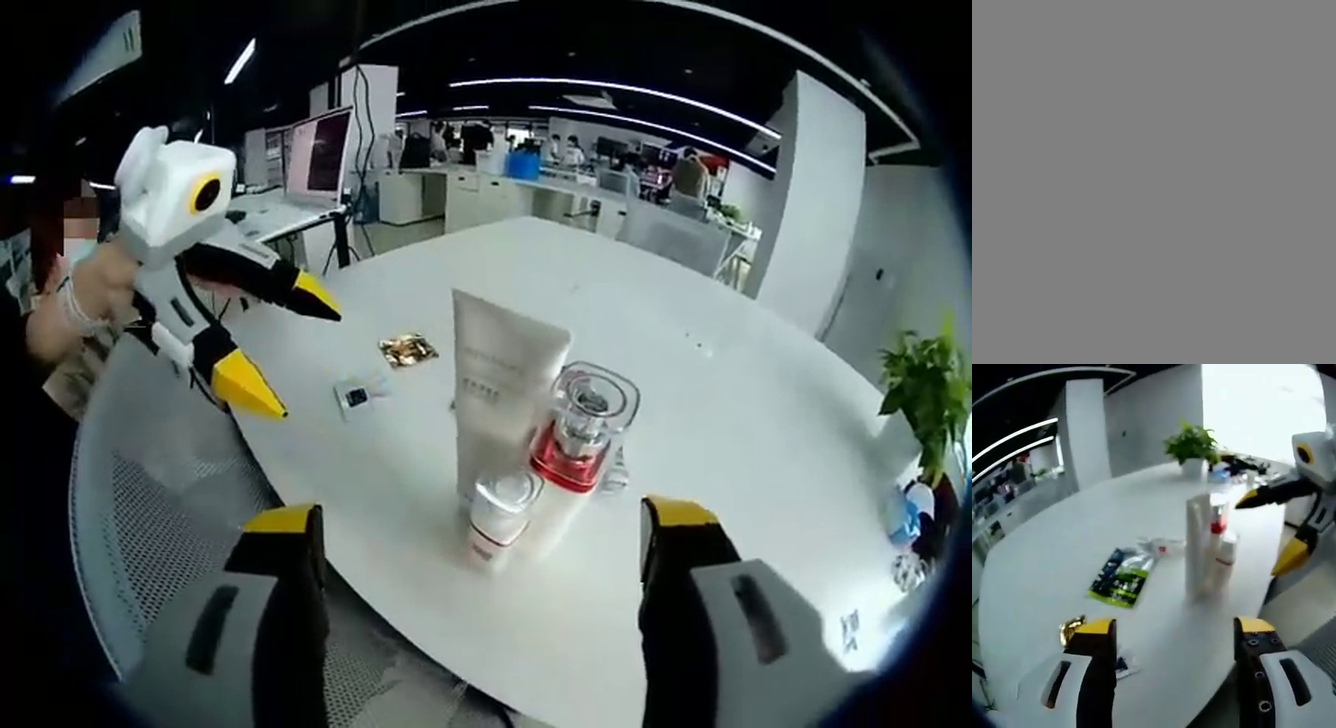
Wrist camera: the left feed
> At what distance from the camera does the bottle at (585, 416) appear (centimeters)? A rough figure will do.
It's 13 cm away.
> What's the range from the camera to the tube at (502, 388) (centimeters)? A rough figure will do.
About 15 cm from the camera.
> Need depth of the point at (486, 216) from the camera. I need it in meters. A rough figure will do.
About 2.69 m.
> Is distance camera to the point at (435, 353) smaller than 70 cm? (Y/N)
Y.
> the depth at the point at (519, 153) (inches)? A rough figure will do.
Looks like 95 in.
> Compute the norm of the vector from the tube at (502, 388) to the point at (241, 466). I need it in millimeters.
About 295 mm, straight-line.
